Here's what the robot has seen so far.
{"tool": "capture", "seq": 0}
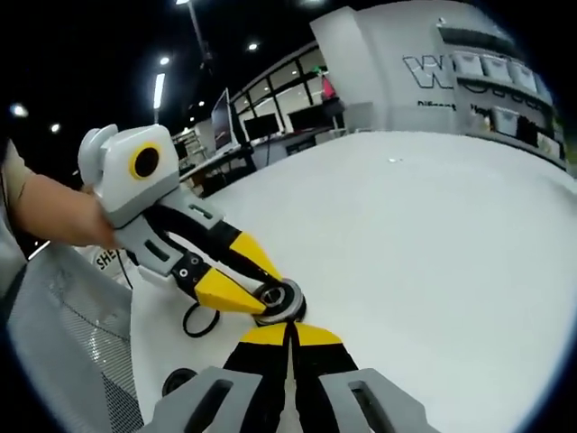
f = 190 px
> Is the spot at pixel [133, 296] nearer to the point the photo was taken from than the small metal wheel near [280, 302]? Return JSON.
{"answer": false}
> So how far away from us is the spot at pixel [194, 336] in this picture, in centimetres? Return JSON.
{"answer_cm": 13.6}
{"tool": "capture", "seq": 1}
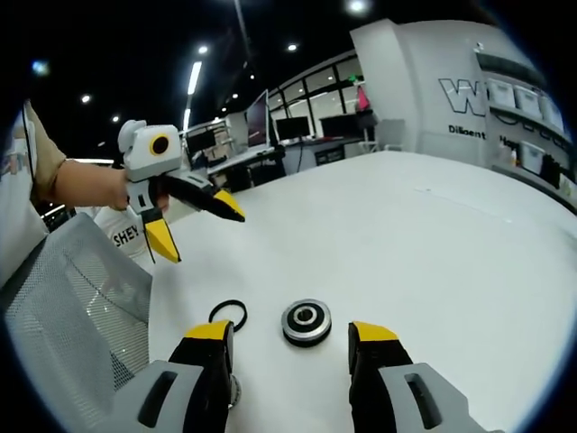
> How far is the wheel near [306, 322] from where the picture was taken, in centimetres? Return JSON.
{"answer_cm": 13.9}
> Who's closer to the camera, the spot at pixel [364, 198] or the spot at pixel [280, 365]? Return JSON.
{"answer": "spot at pixel [280, 365]"}
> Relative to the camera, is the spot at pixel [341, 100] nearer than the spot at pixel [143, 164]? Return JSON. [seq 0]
{"answer": false}
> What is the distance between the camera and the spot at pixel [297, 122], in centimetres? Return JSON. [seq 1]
{"answer_cm": 243.6}
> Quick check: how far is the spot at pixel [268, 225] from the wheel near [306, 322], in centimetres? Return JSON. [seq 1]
{"answer_cm": 23.6}
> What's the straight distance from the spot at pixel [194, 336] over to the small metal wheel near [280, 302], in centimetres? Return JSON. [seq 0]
{"answer_cm": 9.2}
